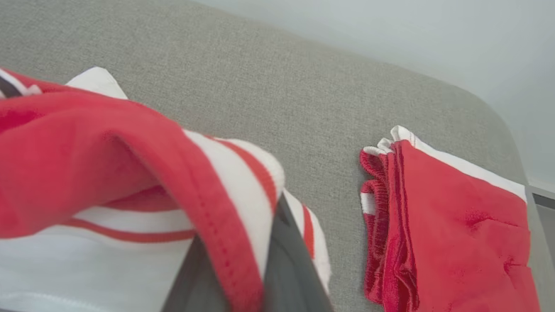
The spot at pixel (549,300) appears at a camera distance of thirty-two centimetres.
Along the camera's viewing axis, the spot at pixel (307,13) is fifty-two centimetres out.
The depth at the spot at pixel (475,138) is forty centimetres.
The distance from the camera to the spot at pixel (501,108) minus the distance to the spot at pixel (416,213) comes out to thirty-six centimetres.
